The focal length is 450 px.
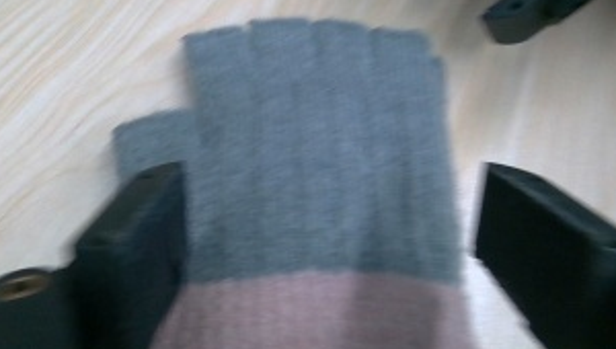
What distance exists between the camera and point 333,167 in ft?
0.501

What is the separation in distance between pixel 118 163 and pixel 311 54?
0.264 feet

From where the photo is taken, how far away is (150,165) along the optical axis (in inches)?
5.61

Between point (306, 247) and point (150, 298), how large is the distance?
0.066m

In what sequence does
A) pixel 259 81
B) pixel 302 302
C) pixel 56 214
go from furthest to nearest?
pixel 259 81 > pixel 56 214 > pixel 302 302

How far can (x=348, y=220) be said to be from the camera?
14.8 centimetres

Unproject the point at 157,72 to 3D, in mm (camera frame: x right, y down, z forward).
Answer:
(-59, -40, 172)

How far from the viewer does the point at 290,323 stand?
11.6 cm

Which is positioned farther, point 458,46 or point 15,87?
point 458,46

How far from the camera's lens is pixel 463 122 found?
0.610 ft

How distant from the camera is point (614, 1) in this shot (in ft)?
0.777

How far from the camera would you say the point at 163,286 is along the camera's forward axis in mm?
82

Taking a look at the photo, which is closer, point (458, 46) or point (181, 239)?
point (181, 239)

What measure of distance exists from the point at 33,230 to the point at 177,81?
7.3cm

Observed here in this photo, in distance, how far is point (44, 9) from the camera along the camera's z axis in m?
0.176

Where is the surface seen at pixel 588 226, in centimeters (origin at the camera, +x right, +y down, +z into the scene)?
(4.4, 0.8, 7.2)

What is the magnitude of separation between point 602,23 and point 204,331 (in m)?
0.241

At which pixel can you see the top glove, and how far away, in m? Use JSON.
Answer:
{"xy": [321, 142], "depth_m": 0.155}
